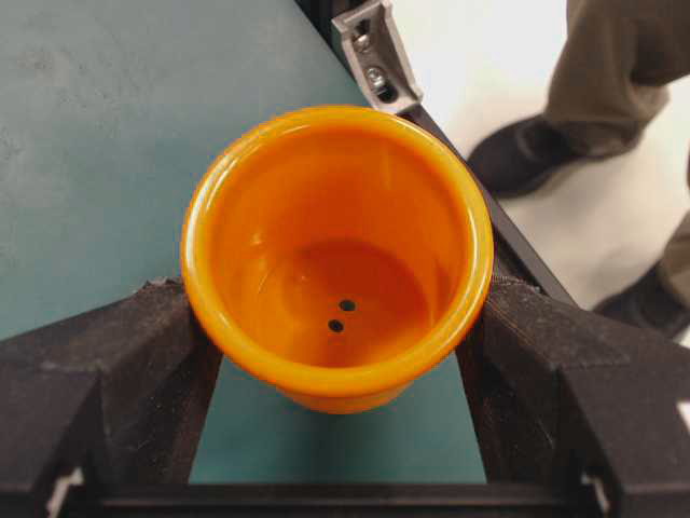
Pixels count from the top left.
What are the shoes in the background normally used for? Protecting the feet while walking.
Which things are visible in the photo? An orange cup, dark gripper jaws, a greenish surface, a metal bracket, and part of a person's legs and shoes are visible.
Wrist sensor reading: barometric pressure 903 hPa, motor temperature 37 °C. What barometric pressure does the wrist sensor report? 903 hPa.
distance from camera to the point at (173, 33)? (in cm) As far as I can tell, the point at (173, 33) is 23.4 centimetres from the camera.
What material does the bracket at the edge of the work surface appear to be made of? The bracket appears to be made of metal.
